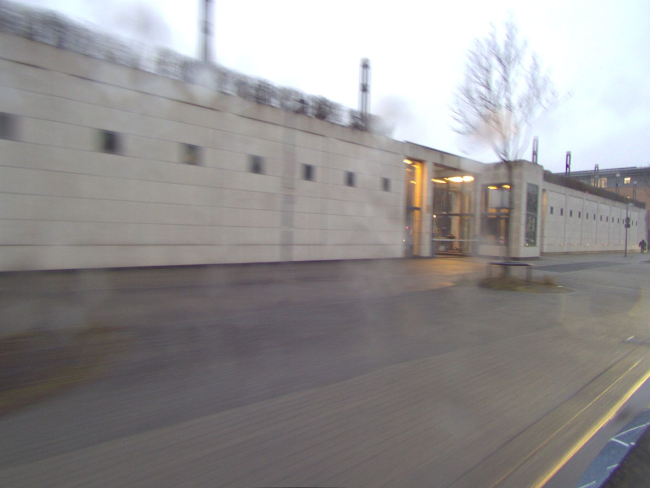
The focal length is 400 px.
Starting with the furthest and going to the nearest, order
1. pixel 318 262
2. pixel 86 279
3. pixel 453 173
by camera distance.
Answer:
pixel 453 173, pixel 318 262, pixel 86 279

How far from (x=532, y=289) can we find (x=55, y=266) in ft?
40.8

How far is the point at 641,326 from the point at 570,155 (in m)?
39.0

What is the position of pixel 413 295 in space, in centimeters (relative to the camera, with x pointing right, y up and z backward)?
(199, -111, -931)

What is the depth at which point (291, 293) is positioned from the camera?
8.70m

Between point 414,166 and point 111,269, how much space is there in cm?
1507

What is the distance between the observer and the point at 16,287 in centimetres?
769

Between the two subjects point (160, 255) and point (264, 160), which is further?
point (264, 160)

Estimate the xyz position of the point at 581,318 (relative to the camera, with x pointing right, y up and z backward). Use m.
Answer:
(4.65, -1.30, -7.67)

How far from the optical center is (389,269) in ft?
47.8

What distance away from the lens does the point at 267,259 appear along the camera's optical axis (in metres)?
14.3

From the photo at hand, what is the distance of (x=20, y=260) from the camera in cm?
929

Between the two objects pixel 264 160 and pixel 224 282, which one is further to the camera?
pixel 264 160

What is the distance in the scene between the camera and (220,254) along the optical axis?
13051 millimetres

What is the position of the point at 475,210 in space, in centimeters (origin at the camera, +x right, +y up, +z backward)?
(930, 204, -2561)

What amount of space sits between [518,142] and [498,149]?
67 centimetres

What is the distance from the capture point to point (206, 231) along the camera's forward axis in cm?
1269

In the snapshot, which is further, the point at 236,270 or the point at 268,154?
the point at 268,154

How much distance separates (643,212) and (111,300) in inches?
2632

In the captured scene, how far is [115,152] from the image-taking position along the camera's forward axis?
10713 millimetres

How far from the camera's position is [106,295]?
7.36 meters

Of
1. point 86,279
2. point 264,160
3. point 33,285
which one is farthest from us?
point 264,160

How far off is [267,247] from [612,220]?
150 ft
